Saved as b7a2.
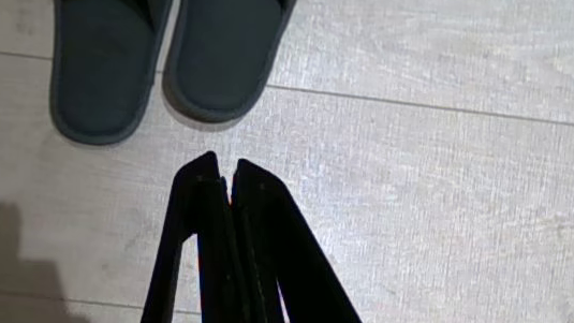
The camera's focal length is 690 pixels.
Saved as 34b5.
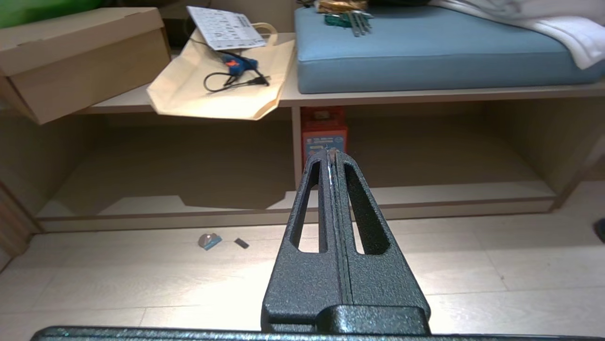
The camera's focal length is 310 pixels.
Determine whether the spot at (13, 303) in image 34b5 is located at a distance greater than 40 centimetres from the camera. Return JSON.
{"estimate": true}
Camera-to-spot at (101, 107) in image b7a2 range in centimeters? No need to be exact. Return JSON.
{"estimate_cm": 55}
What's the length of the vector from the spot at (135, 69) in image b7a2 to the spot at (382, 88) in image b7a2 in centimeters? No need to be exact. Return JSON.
{"estimate_cm": 21}
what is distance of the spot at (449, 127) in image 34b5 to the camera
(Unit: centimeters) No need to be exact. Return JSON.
{"estimate_cm": 121}
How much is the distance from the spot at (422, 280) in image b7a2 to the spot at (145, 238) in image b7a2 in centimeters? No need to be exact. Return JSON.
{"estimate_cm": 24}
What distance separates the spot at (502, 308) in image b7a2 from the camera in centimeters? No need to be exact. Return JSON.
{"estimate_cm": 62}
